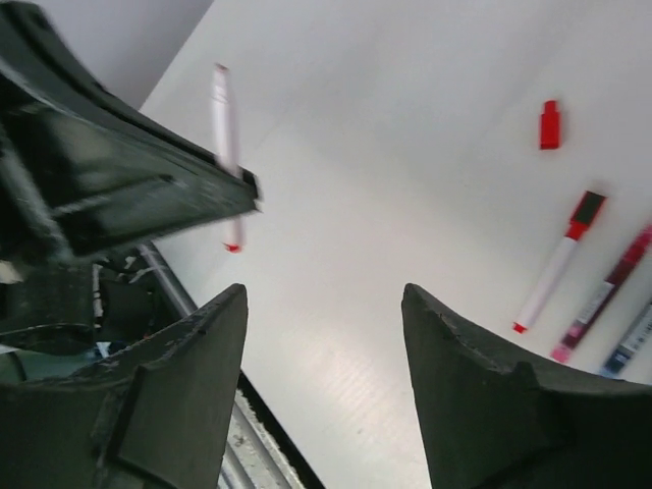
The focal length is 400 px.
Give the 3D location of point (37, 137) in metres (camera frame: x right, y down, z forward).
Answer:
(-0.113, -0.041, 0.152)

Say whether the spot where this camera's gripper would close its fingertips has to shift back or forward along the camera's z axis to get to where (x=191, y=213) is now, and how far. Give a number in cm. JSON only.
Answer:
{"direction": "forward", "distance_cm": 2.7}

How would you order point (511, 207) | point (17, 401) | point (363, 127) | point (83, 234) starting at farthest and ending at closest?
point (363, 127), point (511, 207), point (83, 234), point (17, 401)

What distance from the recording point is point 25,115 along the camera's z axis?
0.147 meters

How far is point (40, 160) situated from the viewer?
0.153 m

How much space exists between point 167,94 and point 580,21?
459mm

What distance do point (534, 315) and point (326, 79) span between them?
11.22 inches

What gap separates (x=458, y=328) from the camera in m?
0.099

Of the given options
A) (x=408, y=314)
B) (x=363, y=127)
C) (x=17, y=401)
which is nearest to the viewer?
(x=17, y=401)

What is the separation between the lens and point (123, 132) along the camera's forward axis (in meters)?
0.156

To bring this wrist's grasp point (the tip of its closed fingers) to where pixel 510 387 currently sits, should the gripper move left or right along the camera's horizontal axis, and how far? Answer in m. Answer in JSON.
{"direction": "right", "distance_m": 0.031}

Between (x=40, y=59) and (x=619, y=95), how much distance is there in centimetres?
33.3

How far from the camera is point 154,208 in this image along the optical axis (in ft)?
0.567

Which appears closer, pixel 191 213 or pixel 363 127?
pixel 191 213

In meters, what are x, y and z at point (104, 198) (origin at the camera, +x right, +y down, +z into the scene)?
(-0.094, -0.019, 0.166)

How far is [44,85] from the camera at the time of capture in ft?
0.468

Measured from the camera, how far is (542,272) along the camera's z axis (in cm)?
27.1

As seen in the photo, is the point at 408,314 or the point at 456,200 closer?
the point at 408,314

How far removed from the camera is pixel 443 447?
0.323ft

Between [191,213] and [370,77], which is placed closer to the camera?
[191,213]

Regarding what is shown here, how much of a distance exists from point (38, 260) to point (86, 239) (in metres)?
0.019

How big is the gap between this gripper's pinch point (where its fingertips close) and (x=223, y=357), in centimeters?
4.8

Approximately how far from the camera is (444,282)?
300mm

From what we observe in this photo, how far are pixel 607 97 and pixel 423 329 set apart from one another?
26.0cm

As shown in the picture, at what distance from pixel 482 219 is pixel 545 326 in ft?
0.282

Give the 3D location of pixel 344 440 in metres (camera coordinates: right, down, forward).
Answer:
(0.012, 0.154, 0.310)

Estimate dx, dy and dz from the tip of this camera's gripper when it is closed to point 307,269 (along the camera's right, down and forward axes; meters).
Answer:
(-0.018, 0.006, 0.210)
